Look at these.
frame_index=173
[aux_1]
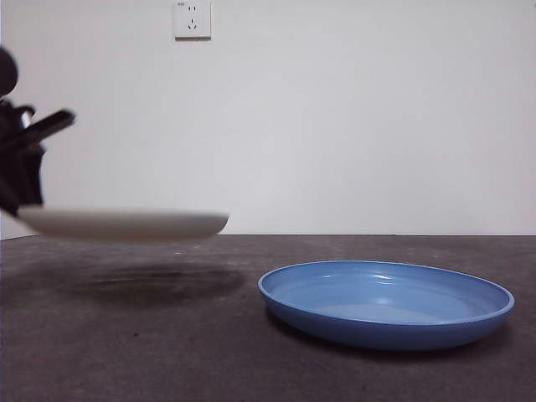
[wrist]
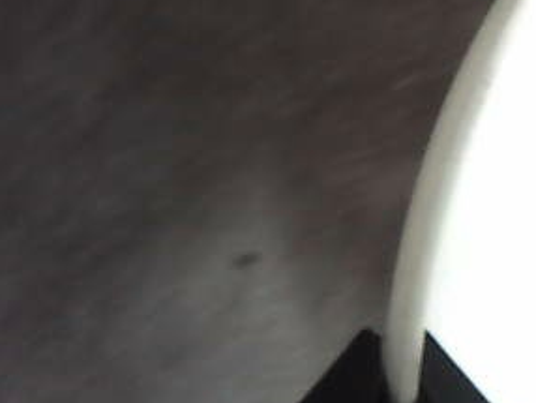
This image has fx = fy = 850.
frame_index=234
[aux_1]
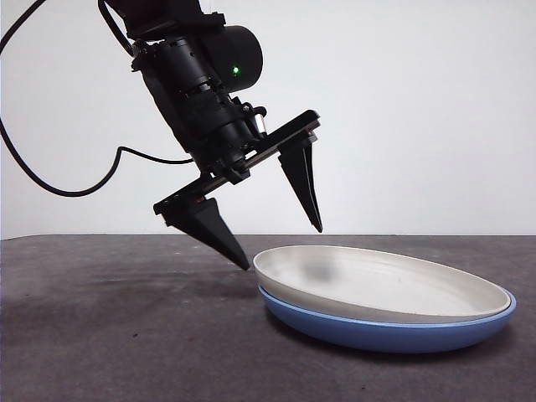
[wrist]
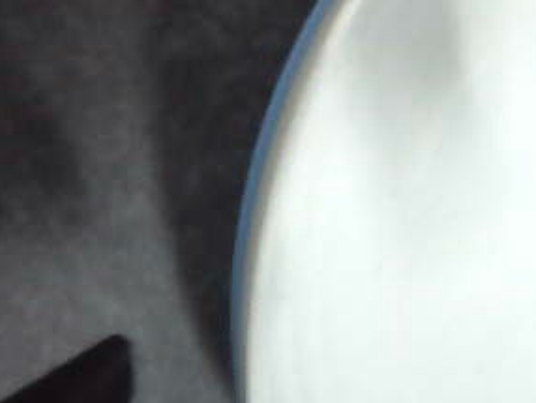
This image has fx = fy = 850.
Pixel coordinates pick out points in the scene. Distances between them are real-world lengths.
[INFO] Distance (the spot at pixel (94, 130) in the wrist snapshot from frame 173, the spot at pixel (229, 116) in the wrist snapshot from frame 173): 2.4 centimetres
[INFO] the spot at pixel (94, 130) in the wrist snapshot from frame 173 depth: 15.5 centimetres
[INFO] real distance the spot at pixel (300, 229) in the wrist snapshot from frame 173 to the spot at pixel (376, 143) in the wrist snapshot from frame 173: 2.3 centimetres
